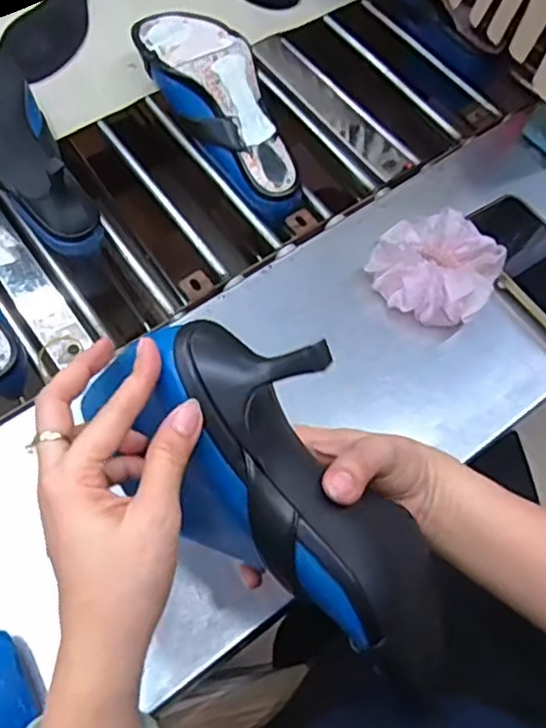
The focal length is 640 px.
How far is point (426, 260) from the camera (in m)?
0.56
